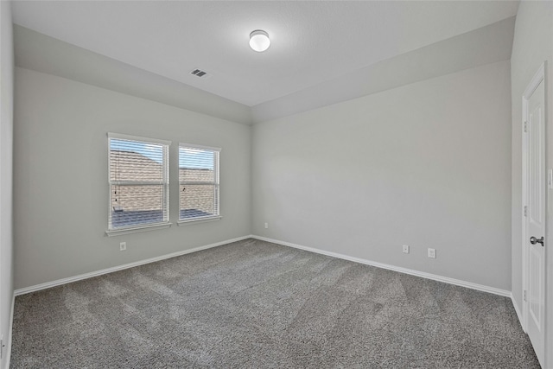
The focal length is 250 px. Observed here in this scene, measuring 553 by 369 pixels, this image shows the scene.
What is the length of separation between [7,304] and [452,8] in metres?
4.60

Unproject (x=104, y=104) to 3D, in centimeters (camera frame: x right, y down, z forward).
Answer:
(-244, -114, 351)

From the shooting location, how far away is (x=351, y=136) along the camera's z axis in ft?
13.5

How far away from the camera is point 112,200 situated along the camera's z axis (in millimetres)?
3633

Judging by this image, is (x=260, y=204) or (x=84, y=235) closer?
(x=84, y=235)

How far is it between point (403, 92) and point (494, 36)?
1090mm

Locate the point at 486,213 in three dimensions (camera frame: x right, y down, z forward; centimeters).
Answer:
(251, 34, 296)

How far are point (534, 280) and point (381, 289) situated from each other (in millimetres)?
1426

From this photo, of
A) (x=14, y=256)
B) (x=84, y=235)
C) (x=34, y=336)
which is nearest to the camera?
(x=34, y=336)

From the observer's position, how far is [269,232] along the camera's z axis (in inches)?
212

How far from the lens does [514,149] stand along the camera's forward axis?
2.56 m

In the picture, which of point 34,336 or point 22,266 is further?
point 22,266

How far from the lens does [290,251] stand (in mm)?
4617

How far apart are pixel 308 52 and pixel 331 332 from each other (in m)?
3.02

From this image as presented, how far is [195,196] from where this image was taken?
4727 mm

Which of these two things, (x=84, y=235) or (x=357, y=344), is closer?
(x=357, y=344)

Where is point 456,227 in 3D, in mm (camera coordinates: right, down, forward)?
(2306, 553, 3152)

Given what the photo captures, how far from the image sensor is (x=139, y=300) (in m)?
2.75

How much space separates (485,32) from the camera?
102 inches

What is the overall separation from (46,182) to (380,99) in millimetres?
4678

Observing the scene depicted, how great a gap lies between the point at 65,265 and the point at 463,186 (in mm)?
5184

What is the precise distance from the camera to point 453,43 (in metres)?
2.77

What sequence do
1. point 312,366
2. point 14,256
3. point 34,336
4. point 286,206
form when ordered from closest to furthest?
point 312,366, point 34,336, point 14,256, point 286,206
